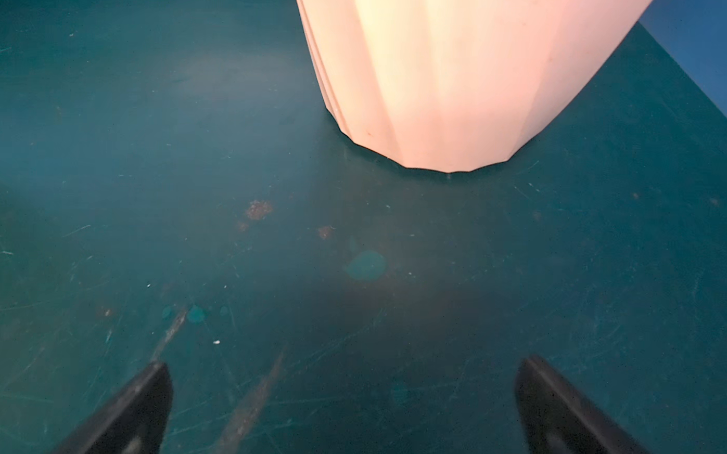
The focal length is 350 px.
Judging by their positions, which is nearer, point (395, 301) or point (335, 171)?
point (395, 301)

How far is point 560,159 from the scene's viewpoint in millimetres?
219

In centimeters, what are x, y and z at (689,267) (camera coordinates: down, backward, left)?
(1.7, -18.7, -15.4)

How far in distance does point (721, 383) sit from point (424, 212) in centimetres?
13.0

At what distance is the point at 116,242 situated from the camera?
18.2 cm

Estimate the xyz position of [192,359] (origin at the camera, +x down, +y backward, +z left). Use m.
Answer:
(0.054, -0.157, 0.076)

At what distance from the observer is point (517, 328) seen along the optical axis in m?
0.17

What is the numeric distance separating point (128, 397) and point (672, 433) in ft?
0.61

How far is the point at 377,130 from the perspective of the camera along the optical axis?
191 millimetres

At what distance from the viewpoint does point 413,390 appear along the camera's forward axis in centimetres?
15.6

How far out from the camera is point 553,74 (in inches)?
5.72

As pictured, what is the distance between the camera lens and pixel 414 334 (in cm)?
16.7

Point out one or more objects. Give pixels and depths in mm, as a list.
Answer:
- flower pot [451,28]: 119 mm

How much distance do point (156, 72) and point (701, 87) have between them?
396 mm

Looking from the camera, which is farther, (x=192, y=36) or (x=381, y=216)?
(x=192, y=36)

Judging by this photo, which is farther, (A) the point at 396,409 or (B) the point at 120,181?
(B) the point at 120,181

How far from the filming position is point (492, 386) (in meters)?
0.16

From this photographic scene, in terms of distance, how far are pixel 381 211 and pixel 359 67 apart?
0.246 ft
